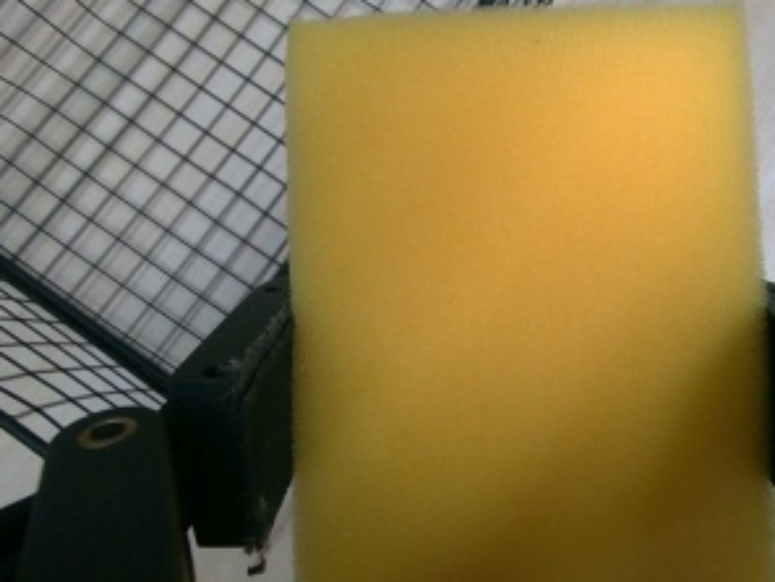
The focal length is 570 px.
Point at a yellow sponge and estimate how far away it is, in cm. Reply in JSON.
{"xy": [531, 392], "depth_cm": 7.9}
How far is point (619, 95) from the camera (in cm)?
8.0
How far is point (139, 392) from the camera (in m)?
0.206
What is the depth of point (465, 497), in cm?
7.9
